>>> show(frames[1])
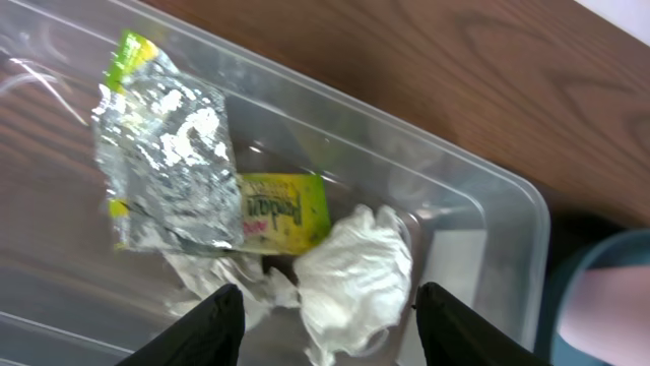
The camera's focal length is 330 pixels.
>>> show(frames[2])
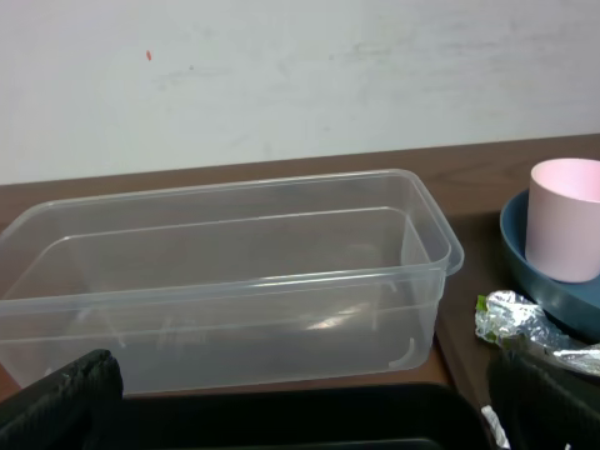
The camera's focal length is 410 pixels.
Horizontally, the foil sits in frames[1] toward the left.
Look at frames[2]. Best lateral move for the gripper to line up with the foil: right.
